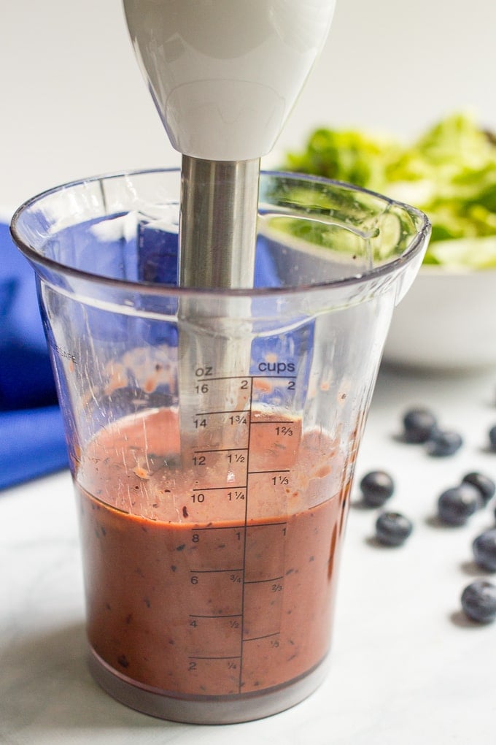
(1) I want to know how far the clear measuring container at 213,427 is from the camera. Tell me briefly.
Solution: 37.8 cm, roughly.
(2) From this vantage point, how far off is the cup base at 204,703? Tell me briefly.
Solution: I'd estimate 41.1 cm.
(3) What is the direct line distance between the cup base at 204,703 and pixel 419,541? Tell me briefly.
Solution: About 14.6 cm, straight-line.
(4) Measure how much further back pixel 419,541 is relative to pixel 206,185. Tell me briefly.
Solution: Roughly 14.9 cm.
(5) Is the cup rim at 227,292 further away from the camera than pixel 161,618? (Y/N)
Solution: N
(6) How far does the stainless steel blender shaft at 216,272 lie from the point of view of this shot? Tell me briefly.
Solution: The camera is 38.9 cm from the stainless steel blender shaft at 216,272.
